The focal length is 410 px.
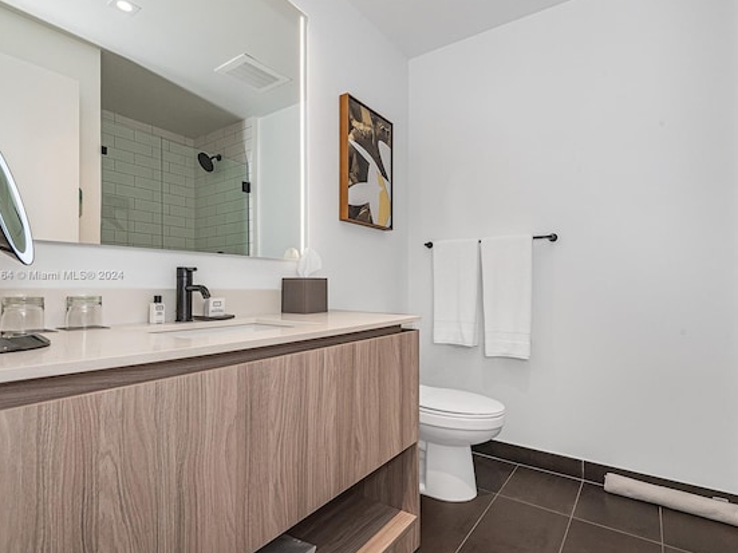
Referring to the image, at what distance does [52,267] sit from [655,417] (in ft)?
7.53

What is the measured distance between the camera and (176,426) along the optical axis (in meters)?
0.75

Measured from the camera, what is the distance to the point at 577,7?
6.66ft

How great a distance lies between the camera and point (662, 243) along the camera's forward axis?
5.91ft

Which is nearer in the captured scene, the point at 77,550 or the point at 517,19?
the point at 77,550

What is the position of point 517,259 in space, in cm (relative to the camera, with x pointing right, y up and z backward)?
(76, 9, -209)

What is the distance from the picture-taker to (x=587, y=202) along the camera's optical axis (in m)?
1.98

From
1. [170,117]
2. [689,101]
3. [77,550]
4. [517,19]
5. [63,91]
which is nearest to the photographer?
[77,550]

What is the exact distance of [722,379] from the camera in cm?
167

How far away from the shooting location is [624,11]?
1.91 meters

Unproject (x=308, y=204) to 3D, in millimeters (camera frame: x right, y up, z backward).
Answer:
(-271, 327, -1877)

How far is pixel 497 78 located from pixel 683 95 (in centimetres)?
89

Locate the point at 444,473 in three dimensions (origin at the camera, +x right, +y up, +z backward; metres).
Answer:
(0.33, -0.86, -1.79)

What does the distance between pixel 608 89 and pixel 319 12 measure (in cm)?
142

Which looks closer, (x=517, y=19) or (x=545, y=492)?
(x=545, y=492)

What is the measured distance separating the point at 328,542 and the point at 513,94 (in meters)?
2.23

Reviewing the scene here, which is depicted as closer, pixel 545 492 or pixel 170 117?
pixel 170 117

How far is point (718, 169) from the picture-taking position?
66.4 inches

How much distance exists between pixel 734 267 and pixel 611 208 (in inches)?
20.7

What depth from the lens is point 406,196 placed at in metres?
2.57

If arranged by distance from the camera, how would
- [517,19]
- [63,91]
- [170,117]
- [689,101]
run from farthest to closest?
[517,19] > [689,101] > [170,117] > [63,91]

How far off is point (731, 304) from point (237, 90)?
7.13 feet

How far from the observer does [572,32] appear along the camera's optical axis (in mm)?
2044
